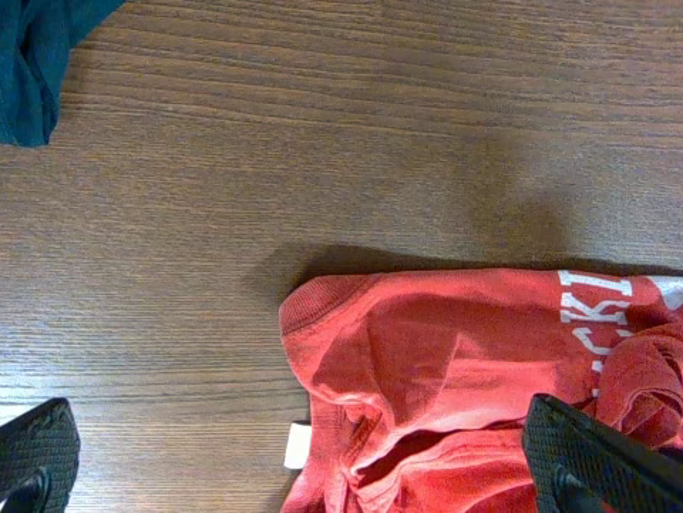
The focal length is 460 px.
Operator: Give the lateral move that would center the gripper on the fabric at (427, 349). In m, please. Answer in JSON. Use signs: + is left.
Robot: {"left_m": -0.064}
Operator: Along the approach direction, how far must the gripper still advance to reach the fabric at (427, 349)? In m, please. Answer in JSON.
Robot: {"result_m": 0.124}
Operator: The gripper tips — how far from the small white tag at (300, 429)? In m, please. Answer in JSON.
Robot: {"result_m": 0.205}
